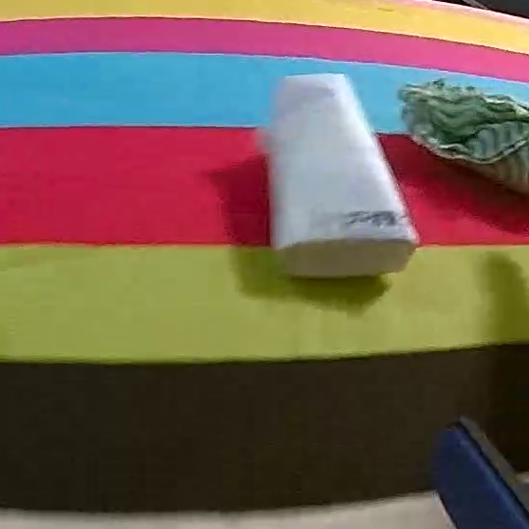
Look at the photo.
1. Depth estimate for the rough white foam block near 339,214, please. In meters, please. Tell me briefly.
The rough white foam block near 339,214 has a depth from the camera of 0.170 m.
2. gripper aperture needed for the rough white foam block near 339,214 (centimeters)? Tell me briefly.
Measured across, the rough white foam block near 339,214 comes to 3.8 cm.
